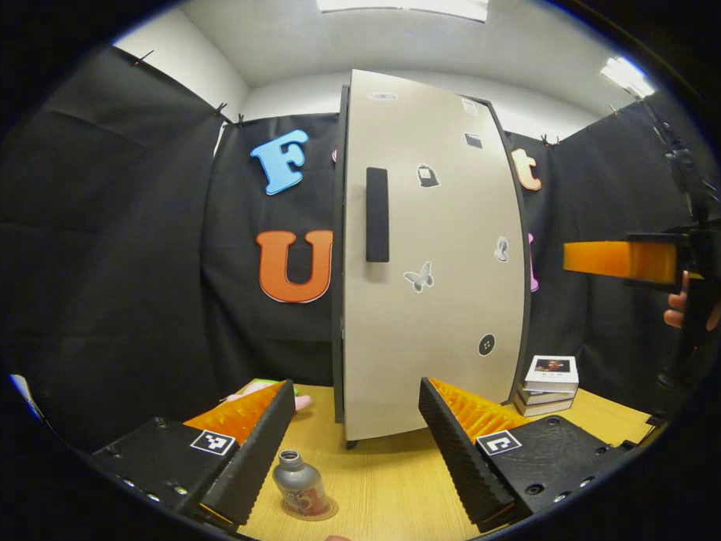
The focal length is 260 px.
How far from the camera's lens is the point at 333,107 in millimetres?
1115

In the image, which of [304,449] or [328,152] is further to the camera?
[328,152]

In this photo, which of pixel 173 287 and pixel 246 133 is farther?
pixel 246 133

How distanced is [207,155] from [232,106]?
0.567 metres

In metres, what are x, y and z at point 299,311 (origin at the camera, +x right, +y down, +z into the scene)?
(-0.216, 0.163, 0.856)

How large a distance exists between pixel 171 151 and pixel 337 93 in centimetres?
100.2

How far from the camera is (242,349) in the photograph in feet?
2.814

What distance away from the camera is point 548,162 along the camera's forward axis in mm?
879

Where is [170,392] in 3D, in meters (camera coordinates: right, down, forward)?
(-0.689, 0.497, 0.609)

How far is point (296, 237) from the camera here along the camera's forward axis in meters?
0.905

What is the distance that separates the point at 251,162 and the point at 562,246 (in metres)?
1.480

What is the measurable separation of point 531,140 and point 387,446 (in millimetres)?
1536

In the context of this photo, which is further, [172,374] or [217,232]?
[217,232]

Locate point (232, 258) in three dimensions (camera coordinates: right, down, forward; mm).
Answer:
(-490, -52, 875)

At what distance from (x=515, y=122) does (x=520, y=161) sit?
550 millimetres

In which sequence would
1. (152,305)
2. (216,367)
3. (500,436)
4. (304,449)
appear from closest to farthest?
(500,436) < (304,449) < (152,305) < (216,367)

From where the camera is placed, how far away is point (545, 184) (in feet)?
2.932

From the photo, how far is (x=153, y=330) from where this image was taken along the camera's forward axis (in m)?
0.615

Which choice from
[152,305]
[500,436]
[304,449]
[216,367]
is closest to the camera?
[500,436]

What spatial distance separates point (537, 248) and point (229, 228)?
1.309 metres

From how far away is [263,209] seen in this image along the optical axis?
928mm

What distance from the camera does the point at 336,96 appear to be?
1.125m

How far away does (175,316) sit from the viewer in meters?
0.707
